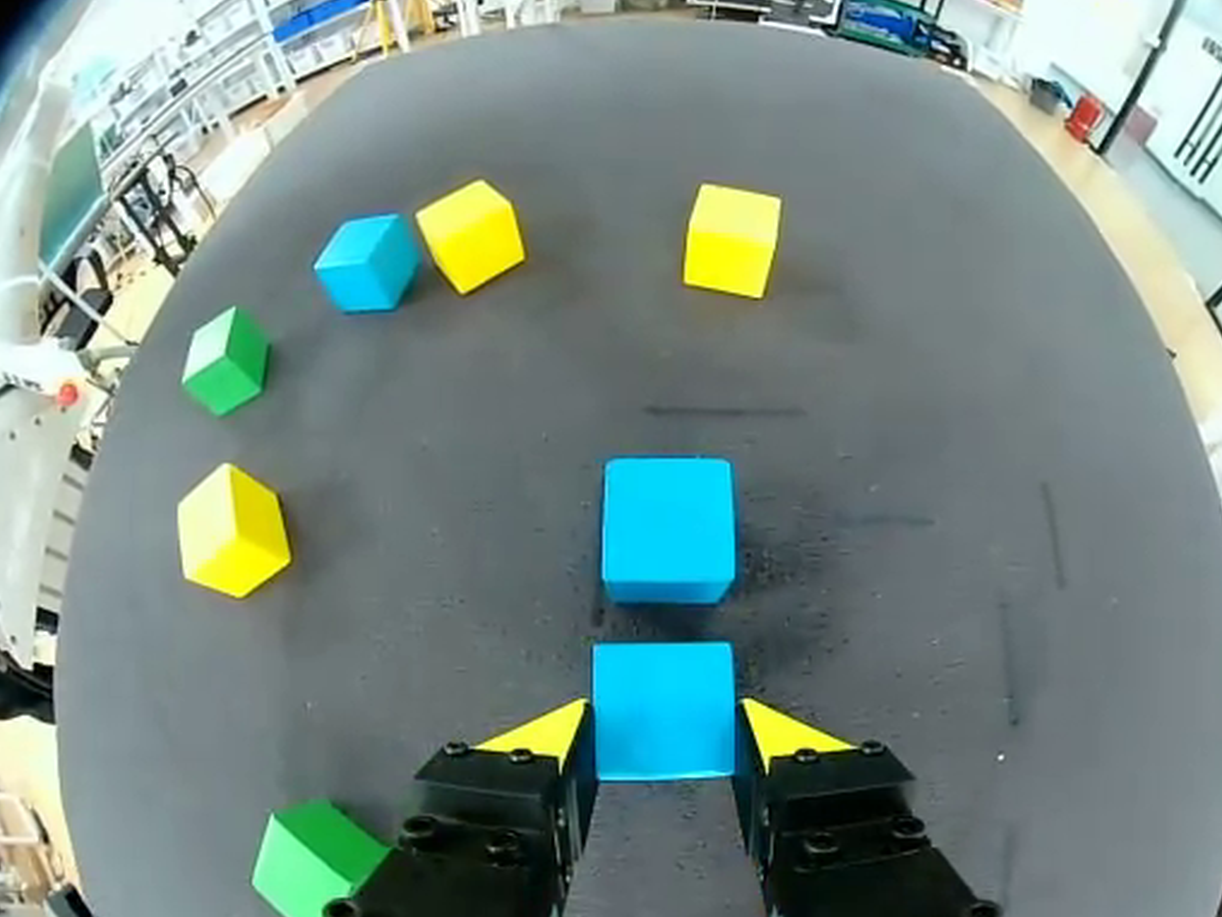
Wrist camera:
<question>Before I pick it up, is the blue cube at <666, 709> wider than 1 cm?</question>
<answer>Yep.</answer>
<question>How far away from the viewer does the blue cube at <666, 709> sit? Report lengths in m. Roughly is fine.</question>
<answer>0.10</answer>
